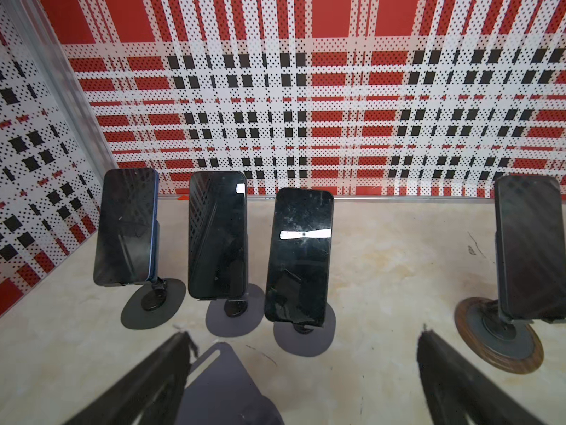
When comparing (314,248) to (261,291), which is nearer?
(314,248)

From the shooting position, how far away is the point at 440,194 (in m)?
0.574

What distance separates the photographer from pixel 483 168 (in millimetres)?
535

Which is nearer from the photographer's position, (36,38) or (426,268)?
(426,268)

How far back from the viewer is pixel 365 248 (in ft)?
1.404

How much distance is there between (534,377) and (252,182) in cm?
58.4

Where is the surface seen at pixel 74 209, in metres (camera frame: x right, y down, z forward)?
(-0.451, -0.006, 0.563)

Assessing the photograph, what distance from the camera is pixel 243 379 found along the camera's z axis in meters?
0.203

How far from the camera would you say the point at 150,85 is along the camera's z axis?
0.519 meters

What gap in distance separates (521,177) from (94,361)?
546mm

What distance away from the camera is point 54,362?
32.3cm

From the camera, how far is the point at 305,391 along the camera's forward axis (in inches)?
10.43

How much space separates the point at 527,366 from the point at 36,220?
2.615 feet

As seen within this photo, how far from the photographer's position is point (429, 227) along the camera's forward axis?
45.8 centimetres

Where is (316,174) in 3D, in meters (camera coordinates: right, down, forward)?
(0.088, -0.091, 0.604)

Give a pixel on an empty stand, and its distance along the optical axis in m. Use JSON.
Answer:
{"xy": [216, 390], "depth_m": 0.192}

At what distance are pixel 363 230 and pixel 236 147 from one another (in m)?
0.346

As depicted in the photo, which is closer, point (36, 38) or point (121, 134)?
point (36, 38)
